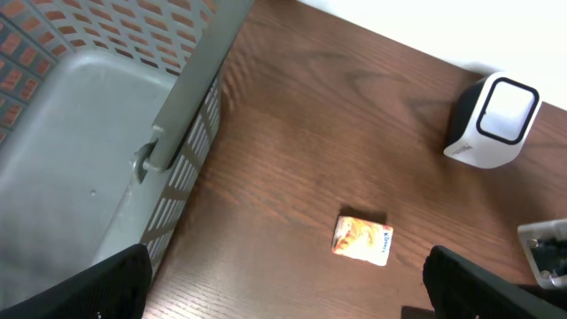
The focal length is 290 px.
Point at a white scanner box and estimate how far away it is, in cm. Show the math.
Location: (499, 105)
Endpoints: (471, 165), (510, 77)
Apparent span = √((510 − 471)² + (165 − 77)²) = 96 px
Actual span ≈ 13.7 cm
Distance = focal length × actual span ÷ apparent span = 290 × 13.7 ÷ 96 = 41.4 cm
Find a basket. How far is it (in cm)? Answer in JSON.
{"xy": [111, 62], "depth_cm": 40.8}
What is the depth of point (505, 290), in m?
0.07
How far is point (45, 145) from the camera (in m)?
0.38
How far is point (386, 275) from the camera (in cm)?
41.7
